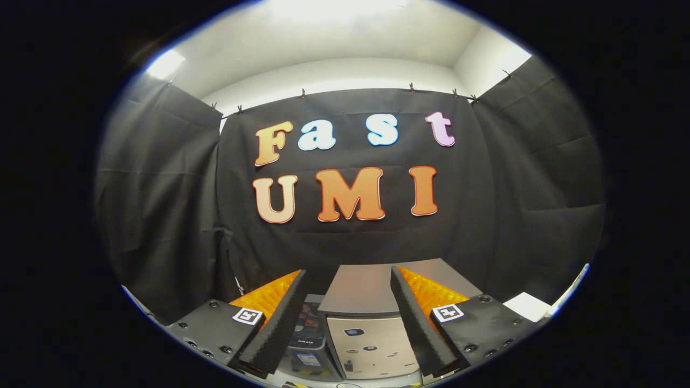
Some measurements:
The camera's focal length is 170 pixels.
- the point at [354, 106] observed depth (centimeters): 101.2
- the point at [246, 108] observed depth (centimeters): 112.9
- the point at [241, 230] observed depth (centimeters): 102.3
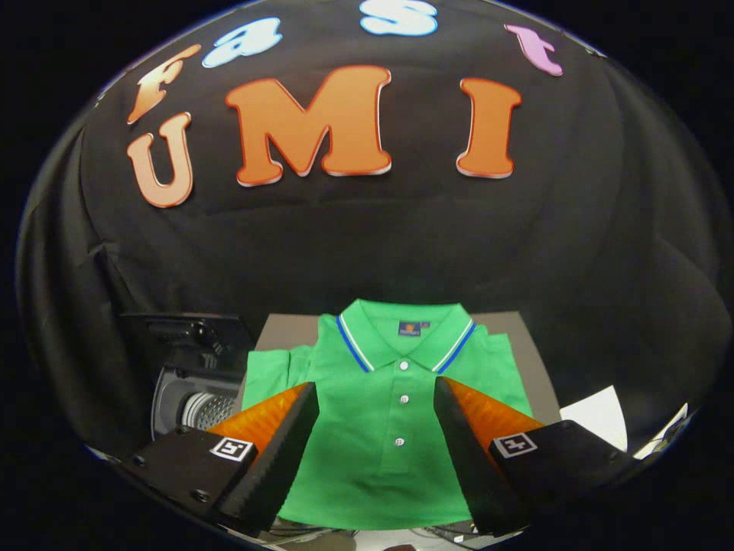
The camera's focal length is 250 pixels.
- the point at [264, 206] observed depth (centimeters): 61.4
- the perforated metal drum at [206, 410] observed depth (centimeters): 48.1
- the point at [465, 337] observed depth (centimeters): 26.5
